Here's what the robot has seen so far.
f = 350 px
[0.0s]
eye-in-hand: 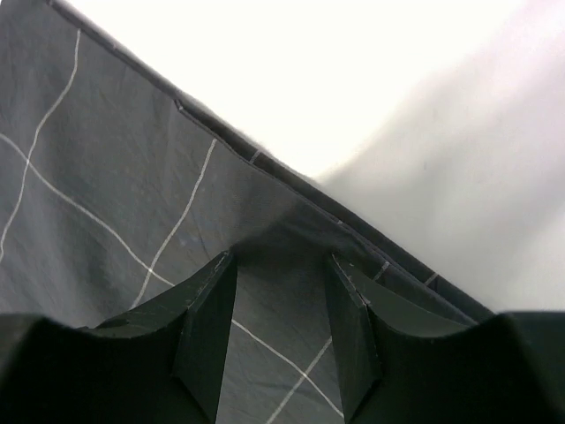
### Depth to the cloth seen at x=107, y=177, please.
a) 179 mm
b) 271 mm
a

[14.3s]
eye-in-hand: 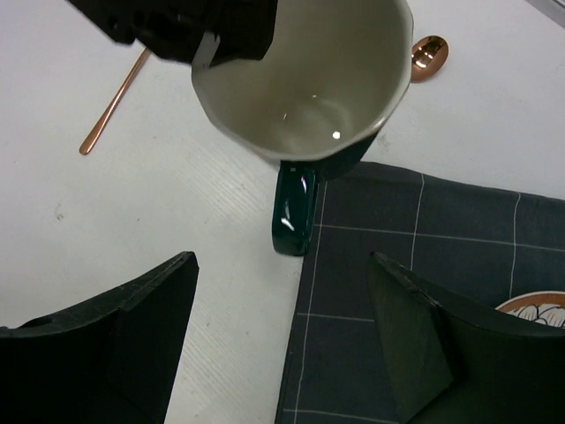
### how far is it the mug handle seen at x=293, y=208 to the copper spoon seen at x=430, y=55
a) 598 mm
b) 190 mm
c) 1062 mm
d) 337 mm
d

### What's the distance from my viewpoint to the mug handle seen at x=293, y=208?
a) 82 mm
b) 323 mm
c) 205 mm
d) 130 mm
d

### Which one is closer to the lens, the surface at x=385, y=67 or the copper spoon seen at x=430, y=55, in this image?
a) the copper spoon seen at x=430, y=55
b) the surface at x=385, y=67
b

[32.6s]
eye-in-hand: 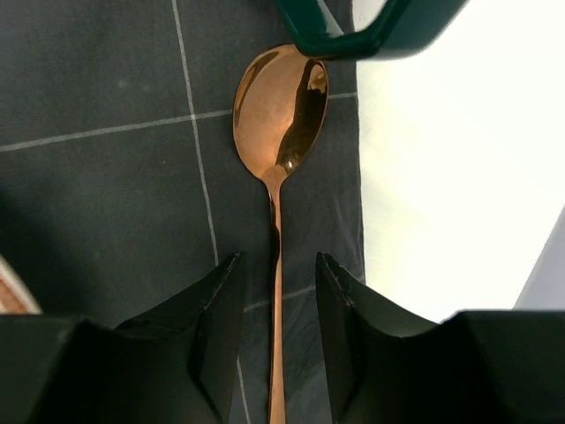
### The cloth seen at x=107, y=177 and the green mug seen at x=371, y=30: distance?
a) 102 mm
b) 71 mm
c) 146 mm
a

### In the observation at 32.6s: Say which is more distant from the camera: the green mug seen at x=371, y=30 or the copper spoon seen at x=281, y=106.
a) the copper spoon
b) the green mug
a

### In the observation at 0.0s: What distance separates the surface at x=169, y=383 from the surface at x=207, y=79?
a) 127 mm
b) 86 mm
a

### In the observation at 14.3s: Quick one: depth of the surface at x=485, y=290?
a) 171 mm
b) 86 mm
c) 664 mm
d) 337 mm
d

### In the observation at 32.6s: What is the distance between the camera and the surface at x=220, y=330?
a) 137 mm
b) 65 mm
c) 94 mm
c

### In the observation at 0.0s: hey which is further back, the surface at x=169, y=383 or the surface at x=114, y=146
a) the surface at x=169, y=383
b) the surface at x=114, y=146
b

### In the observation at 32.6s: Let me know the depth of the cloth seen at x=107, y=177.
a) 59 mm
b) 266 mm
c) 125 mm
c

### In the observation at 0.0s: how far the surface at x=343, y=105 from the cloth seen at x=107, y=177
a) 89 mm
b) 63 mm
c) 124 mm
c

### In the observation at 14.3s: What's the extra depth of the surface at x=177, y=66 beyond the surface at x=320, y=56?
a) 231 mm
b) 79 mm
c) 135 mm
a

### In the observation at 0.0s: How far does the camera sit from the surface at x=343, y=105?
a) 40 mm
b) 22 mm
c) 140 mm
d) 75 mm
c

